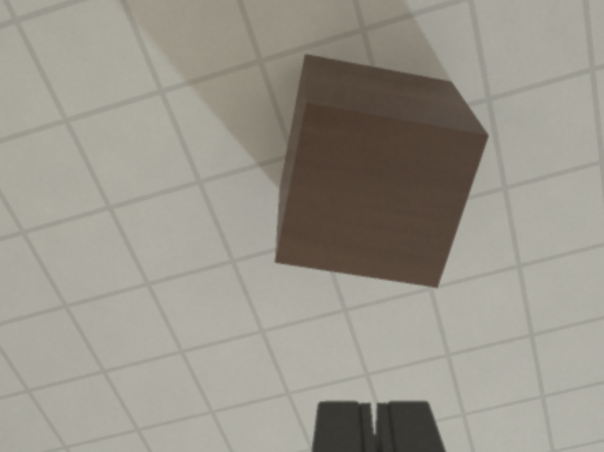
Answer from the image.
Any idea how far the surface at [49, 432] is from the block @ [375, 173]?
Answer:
Estimated: 18.8 cm.
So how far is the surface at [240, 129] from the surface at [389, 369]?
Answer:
11.2 cm or so.
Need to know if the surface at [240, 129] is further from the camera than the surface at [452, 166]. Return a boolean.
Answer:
True
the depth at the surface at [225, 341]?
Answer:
It's roughly 25.5 cm from the lens.
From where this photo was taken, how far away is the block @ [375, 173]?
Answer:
17.1 cm.
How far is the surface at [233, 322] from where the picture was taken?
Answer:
25.0 cm.
